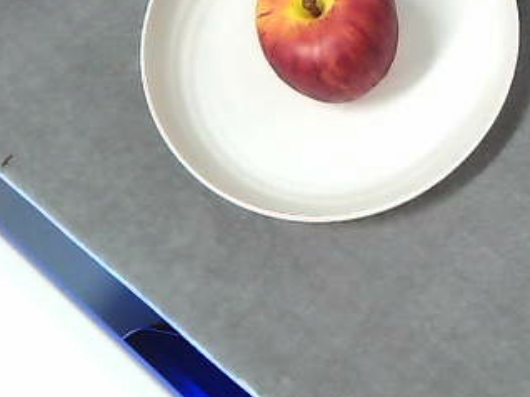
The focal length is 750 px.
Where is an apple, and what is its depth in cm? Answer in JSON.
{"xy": [324, 4], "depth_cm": 36.0}
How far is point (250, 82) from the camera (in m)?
0.418
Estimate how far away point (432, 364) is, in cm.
38.3
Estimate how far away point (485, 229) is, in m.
0.393
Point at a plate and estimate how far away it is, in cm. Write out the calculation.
Position in the image: (294, 157)
Opposite edges: (140, 54), (517, 54)
Span in the image = 517 − 140 = 377 px
True span ≈ 20.2 cm
Distance = focal length × true span / span in the image = 750 × 20.2 / 377 = 40.2 cm
